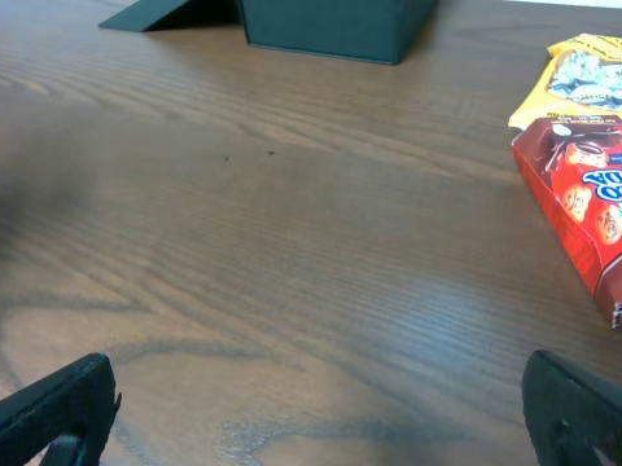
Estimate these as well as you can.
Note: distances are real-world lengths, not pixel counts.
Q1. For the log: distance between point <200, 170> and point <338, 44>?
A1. Roughly 21.1 centimeters.

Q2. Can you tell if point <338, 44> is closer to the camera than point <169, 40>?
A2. Yes.

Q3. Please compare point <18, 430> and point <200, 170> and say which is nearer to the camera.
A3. Point <18, 430>.

